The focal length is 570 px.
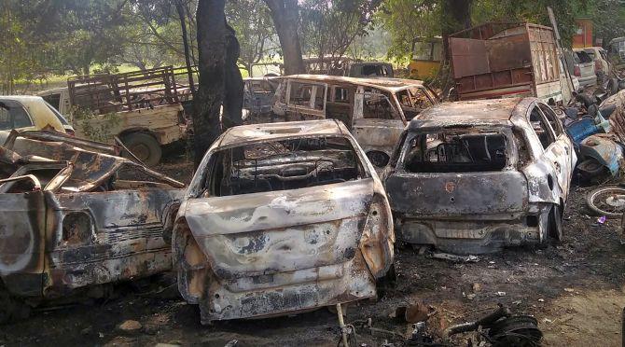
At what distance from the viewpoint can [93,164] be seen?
17.6 ft

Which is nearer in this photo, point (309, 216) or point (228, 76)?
point (309, 216)

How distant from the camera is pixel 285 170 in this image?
18.4ft

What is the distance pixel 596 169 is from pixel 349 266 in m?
5.46

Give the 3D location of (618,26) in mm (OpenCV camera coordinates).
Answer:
(16471, -7921, 30828)

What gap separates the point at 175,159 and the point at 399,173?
8.16 metres

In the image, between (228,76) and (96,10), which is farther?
(96,10)

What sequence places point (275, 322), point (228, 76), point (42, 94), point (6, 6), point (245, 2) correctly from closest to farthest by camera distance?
point (275, 322) < point (228, 76) < point (42, 94) < point (6, 6) < point (245, 2)

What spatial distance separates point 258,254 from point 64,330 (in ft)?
6.30

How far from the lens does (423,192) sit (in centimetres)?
542

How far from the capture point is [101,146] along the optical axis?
6.20 metres

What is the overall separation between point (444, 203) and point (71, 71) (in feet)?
85.4

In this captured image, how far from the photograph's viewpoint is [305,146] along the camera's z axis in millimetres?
7219

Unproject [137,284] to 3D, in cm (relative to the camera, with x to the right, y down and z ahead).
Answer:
(-166, 105, 541)

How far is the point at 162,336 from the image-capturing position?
4.44 m

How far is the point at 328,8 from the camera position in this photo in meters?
22.2

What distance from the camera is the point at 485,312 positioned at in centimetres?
440

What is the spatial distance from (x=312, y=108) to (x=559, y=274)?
6735 mm

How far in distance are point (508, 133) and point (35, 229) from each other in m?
4.31

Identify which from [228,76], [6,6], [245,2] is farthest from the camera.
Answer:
[245,2]

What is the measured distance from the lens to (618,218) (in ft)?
21.5

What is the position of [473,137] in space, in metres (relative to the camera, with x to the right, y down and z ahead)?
(1.94, -0.43, 6.89)

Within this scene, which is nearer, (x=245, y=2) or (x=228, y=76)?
(x=228, y=76)
